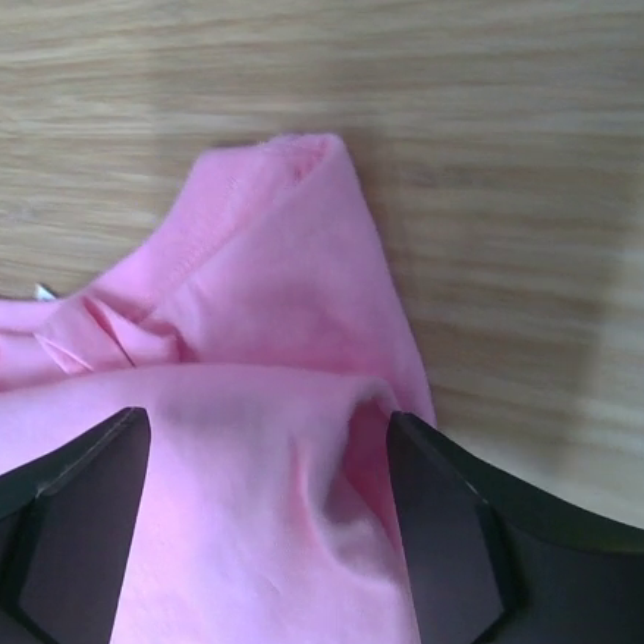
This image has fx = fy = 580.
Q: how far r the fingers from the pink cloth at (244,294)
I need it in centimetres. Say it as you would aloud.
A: Four centimetres
